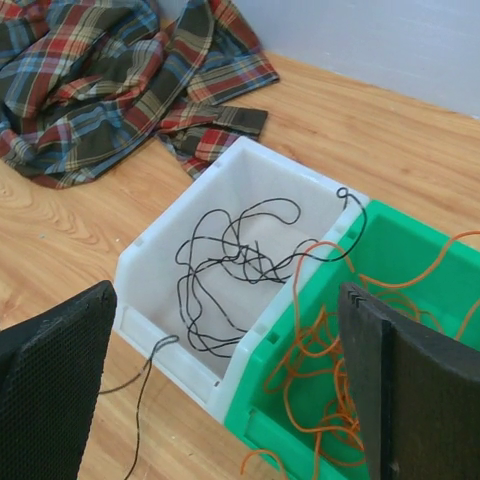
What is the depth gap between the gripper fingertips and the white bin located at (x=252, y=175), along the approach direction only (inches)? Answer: 7.6 inches
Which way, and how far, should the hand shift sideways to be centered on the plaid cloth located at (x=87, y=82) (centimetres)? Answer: left 17.6 centimetres
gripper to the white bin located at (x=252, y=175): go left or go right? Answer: right
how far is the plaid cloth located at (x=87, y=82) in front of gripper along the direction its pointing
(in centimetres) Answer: 37.3 centimetres
